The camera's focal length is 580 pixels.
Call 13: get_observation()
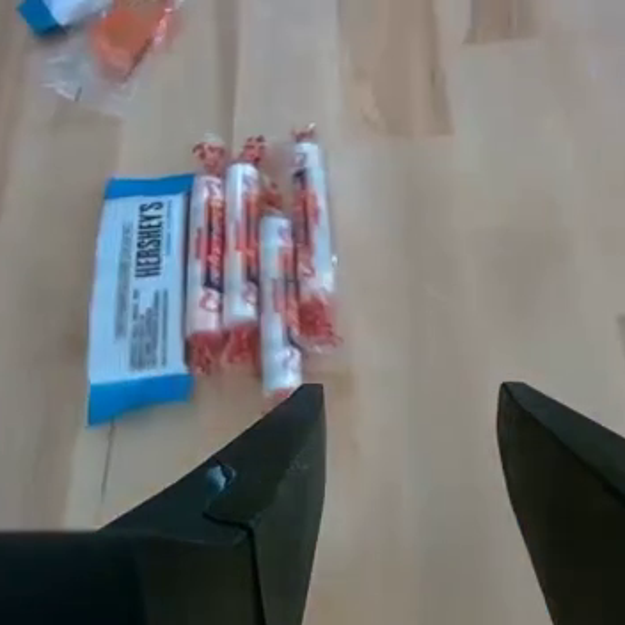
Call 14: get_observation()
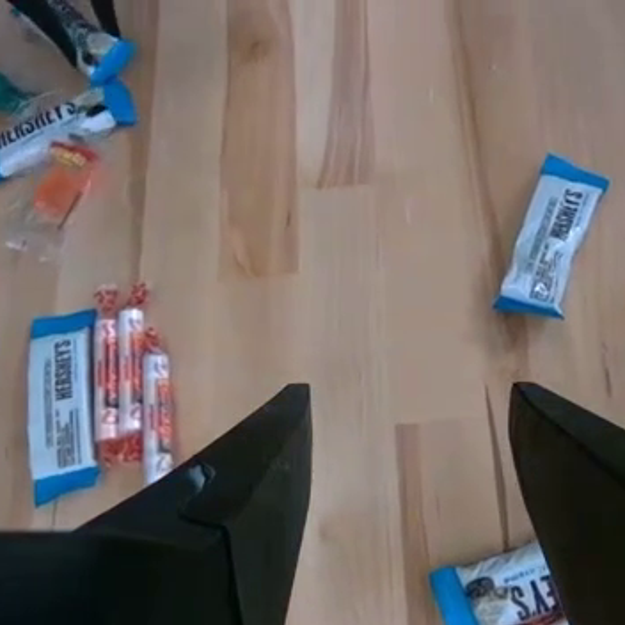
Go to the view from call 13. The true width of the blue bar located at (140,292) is 3 cm.
